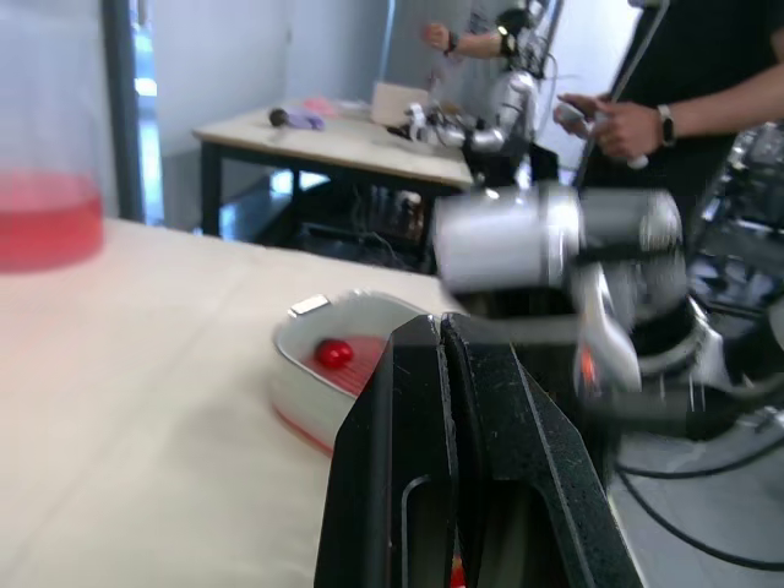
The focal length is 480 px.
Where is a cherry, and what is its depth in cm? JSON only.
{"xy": [331, 354], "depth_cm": 42.2}
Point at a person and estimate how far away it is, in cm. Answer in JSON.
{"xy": [687, 98], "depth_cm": 90.8}
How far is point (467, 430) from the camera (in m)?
0.06
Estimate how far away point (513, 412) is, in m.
0.07
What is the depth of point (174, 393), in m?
0.41
